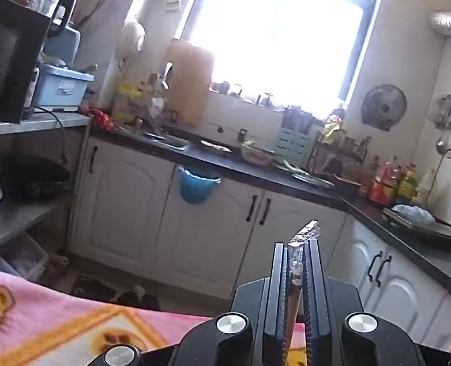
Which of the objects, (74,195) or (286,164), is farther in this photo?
(286,164)

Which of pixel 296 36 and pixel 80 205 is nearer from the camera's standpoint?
pixel 80 205

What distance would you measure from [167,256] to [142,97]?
0.85 m

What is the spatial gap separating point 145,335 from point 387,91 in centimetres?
198.9

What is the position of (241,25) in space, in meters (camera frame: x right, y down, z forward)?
(0.072, -0.977, 2.066)

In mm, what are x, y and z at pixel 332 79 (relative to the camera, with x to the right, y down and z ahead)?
(668, -663, 2115)

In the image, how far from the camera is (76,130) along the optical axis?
147.8 centimetres

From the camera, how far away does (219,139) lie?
207.7 cm

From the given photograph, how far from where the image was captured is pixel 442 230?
119.1 cm

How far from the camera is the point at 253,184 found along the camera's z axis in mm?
1555

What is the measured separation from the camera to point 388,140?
2039 mm

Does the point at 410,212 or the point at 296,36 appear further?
the point at 296,36

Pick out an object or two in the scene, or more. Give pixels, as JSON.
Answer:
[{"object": "pink blanket", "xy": [0, 359]}]

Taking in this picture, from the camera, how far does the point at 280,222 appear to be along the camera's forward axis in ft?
5.21

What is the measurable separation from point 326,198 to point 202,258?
636 millimetres

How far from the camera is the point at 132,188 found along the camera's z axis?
61.38 inches

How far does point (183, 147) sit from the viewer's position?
1676 mm

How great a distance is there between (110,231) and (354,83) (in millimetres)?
1620
